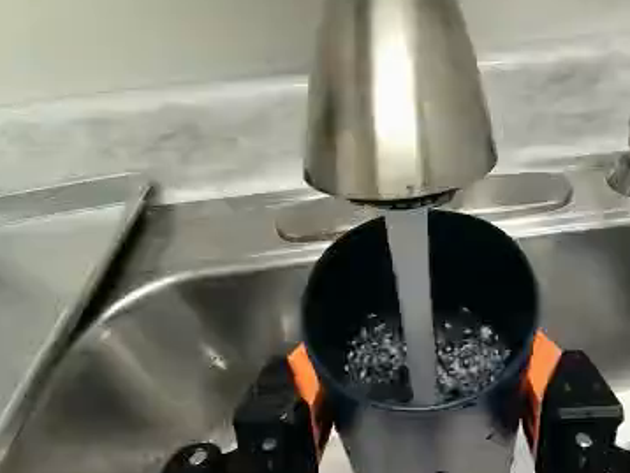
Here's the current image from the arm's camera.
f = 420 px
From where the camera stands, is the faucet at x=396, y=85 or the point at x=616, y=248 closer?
The faucet at x=396, y=85
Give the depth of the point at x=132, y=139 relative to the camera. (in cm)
45.6 centimeters
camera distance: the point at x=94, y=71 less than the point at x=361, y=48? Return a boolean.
False
